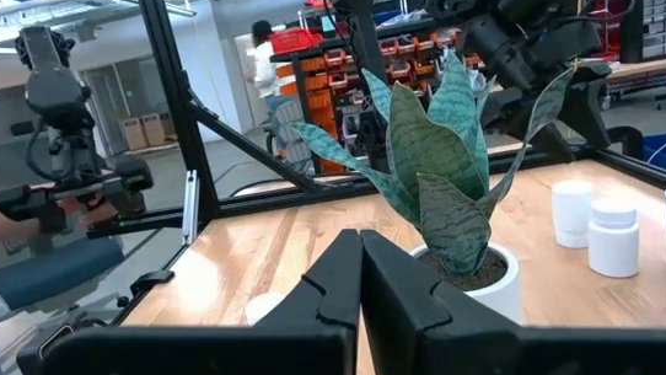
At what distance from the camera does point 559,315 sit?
36.5 centimetres

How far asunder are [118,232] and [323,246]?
516mm

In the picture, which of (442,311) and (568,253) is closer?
(442,311)

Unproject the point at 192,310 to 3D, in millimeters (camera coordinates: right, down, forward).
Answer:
(-175, 153, 490)

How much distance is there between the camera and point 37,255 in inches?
76.93

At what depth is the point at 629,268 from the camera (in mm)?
394

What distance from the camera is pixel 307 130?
317 mm

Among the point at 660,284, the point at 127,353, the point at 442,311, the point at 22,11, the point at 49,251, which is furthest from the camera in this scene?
the point at 22,11

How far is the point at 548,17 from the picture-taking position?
448mm

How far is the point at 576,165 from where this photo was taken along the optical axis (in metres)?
0.708

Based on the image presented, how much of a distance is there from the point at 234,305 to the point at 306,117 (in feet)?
7.470

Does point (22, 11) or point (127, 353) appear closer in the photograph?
point (127, 353)

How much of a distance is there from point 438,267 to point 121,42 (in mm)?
5231

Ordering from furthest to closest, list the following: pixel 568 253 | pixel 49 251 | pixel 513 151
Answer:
pixel 49 251 → pixel 513 151 → pixel 568 253

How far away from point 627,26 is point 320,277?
2.841 meters

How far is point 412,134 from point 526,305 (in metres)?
0.245

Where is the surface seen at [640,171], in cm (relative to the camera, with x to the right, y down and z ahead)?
(45.7, -2.4, 60.2)

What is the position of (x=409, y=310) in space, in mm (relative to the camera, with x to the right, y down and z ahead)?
(12, 20, 64)

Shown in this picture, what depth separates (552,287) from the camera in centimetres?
40.4

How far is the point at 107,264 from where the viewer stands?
189.8 cm

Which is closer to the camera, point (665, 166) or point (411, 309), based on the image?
point (411, 309)

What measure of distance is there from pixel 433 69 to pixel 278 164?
1675 mm

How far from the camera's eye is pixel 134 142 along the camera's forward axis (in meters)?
4.708
